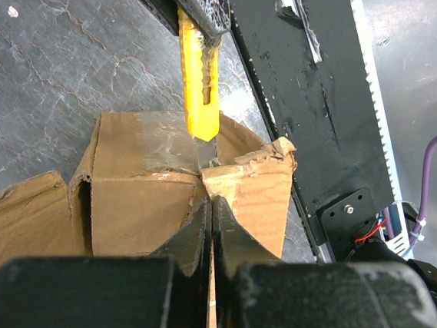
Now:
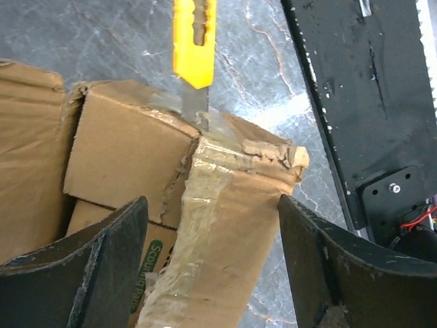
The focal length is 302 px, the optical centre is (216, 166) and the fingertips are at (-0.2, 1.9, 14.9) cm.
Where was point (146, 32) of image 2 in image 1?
[111, 93]
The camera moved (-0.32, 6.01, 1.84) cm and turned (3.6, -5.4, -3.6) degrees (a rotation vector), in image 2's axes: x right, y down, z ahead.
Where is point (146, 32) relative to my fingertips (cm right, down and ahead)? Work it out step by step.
In image 1: (111, 93)
Lens distortion: small
With the camera's turn undone = (111, 93) rotated by (-3.6, 5.4, 3.6) degrees = (147, 109)
Shift in y = 109 - 32 = 77 px
Pixels from centre = 109 - 166 = -57 px
Depth = (focal length * move down - pixels from centre * move ahead) / shift = (302 * 6.01 - (-57) * 1.84) / 77 = (1815.02 - (-104.88)) / 77 = 1919.9 / 77 = 24.9 cm
Right of the camera = (x - centre x) * depth / focal length = (146 - 216) * 24.9 / 302 = -5.8 cm
Down from the camera = (y - centre y) * depth / focal length = (32 - 166) * 24.9 / 302 = -11.0 cm
From the fingertips = (right, down, depth) - fingertips = (-5.8, -11.0, 24.9) - (-0.2, 1.9, 14.9) = (-5.6, -12.9, 10.0) cm
Between the fingers? no
